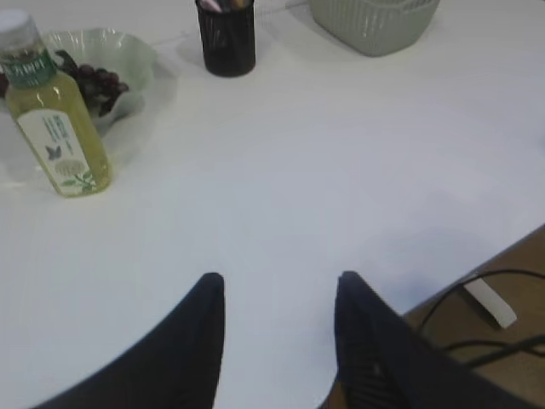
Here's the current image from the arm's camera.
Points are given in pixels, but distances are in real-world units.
Prompt: Kindly provide the distance between the point at (399, 203) and the point at (4, 271). A rough figure will do. Spell it out.
Response: forty-two centimetres

Prompt: Find the distance between the point at (221, 386) and the camera. A rough figure will do. Spell it out.
Response: thirty-five centimetres

Prompt: I'm checking: the point at (285, 272) further than 70 centimetres from the camera?
Response: nope

Prompt: How do the point at (113, 62) and the point at (4, 271) compare, which is closer to the camera?
Response: the point at (4, 271)

Prompt: In terms of distance from the camera, does the point at (201, 48) exceed the point at (445, 240)?
Response: yep

